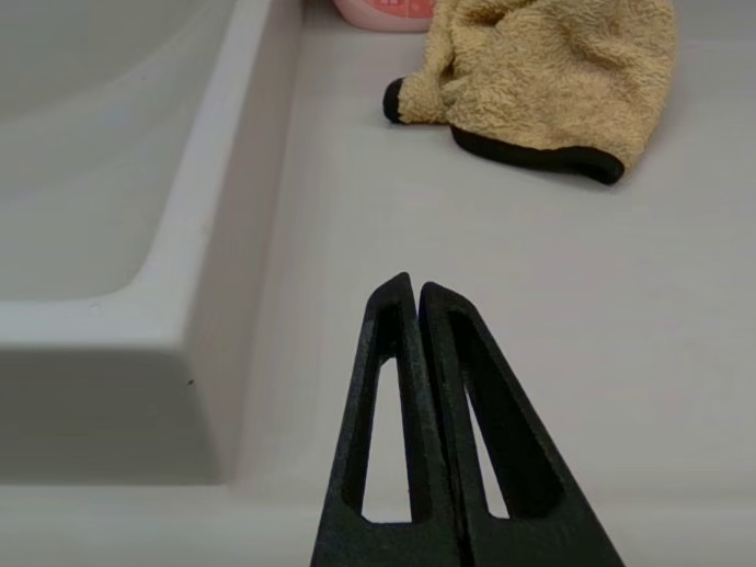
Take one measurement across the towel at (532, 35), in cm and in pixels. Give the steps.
Real size ≈ 12.0 cm
Edges: (438, 2), (669, 85)
Apparent size = √((669 - 438)² + (85 - 2)²) = 245 px
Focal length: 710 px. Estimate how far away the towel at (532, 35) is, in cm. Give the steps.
Depth = focal length × real size / apparent size = 710 × 12.0 / 245 = 34.8 cm
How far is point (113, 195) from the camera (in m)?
0.35
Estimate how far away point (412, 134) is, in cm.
33.0
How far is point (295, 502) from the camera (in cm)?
19.9
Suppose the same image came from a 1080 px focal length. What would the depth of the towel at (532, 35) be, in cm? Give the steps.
Depth = focal length × real size / apparent size = 1080 × 12.0 / 245 = 52.9 cm
